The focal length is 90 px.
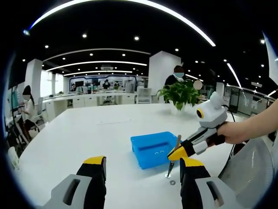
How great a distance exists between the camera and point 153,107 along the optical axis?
41.91 inches

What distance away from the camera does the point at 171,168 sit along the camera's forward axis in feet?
0.653

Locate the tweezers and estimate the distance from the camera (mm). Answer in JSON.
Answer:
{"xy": [171, 166], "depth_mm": 199}

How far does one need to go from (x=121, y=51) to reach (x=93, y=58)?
162.0cm

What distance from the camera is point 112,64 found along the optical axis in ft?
14.878

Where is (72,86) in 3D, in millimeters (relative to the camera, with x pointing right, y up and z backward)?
(-4403, 1647, -4131)

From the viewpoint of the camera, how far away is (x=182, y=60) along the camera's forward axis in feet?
10.631

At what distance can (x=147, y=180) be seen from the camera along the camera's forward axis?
7.72 inches

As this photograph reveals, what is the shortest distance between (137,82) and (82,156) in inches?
193.57

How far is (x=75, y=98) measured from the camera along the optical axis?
209.7 centimetres

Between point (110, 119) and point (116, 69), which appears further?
point (116, 69)

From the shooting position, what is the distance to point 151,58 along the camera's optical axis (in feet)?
11.208

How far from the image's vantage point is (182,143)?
0.215 metres

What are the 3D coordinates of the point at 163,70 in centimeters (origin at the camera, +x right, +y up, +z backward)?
(69.4, 151.0, -294.9)

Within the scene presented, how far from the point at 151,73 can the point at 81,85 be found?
4.130 m

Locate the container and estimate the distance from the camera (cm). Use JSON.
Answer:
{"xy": [155, 150], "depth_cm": 32.5}

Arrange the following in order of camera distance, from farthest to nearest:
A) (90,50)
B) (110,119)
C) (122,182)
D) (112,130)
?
(90,50) → (110,119) → (112,130) → (122,182)

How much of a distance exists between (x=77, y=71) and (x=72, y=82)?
74.2cm

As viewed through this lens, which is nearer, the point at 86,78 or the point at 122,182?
the point at 122,182
